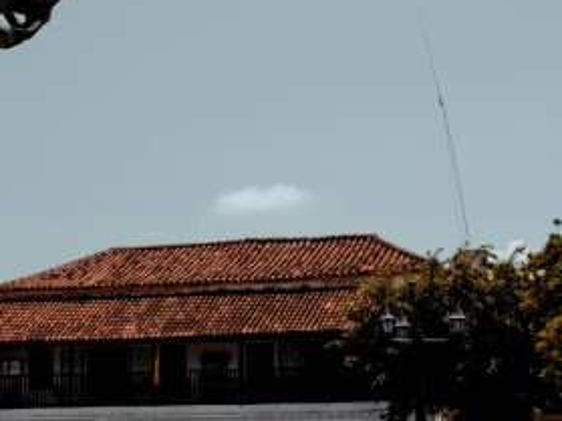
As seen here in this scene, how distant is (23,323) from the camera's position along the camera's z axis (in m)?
37.5

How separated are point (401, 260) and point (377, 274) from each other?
6.40m

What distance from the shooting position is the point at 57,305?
127ft

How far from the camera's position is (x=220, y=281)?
3851 centimetres

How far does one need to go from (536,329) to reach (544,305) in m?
2.11

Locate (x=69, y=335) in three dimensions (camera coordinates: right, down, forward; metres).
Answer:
(-5.71, 3.39, 36.24)

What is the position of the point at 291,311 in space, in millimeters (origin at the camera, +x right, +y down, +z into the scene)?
(228, 2614, 35577)

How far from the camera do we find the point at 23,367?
3860 centimetres

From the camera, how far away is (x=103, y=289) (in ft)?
129

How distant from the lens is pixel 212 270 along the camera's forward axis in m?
39.5

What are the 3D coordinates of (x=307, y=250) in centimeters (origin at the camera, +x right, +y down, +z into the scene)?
(72, 116, 3961)

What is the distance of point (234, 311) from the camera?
36.2 m

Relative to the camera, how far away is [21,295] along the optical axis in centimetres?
4019

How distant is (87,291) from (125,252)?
2962 mm

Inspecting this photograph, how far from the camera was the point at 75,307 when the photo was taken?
3824cm

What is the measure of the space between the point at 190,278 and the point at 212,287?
88 centimetres
